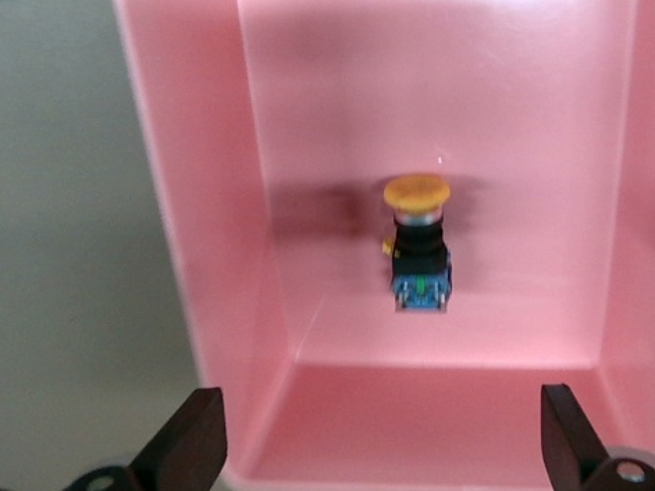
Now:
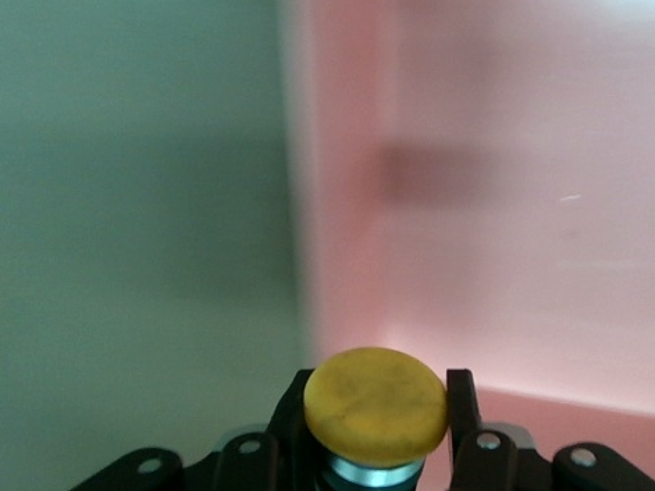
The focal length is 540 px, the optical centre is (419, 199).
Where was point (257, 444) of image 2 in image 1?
on the gripper
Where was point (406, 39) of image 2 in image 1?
[259, 25]
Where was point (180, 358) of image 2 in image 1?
[80, 388]
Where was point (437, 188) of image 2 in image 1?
[312, 169]
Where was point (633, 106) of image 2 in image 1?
[479, 66]
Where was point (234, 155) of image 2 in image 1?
[108, 161]
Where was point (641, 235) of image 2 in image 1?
[510, 190]
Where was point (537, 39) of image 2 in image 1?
[381, 12]
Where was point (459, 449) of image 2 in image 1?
on the gripper
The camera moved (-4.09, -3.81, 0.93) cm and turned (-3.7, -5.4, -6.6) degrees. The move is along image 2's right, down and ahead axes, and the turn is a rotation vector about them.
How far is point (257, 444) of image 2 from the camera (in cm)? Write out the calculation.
In image 1: it moves with the camera, so can't triangulate
Depth ~ 11.6 cm
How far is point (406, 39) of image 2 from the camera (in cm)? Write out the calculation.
In image 1: (259, 25)
Lens distortion: small
Corrected for the turn = (259, 25) rotated by (3.7, 5.4, 6.6) degrees = (333, -25)
Parallax in x = 333 - 406 = -73 px
Pixels from centre = 333 - 419 = -86 px
Depth = (focal length * move right - pixels from centre * move ahead) / parallax = (540 * (-4.09) - (-86) * 0.93) / (-73) = (-2208.6 - (-79.98)) / (-73) = -2128.62 / (-73) = 29.2 cm
